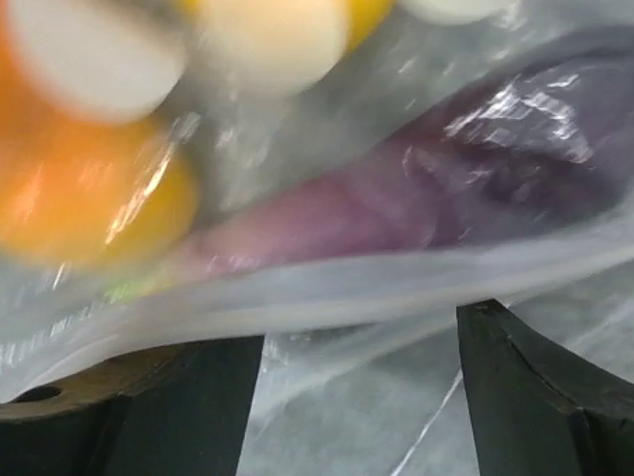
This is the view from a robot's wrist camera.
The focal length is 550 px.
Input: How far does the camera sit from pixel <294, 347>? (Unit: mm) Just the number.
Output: 192
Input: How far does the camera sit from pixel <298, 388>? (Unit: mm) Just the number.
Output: 197
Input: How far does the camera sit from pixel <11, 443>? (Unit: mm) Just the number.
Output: 53
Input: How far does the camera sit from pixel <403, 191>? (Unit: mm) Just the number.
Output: 162
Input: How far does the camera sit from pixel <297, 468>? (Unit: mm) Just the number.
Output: 206
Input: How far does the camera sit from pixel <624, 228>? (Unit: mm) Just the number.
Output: 167
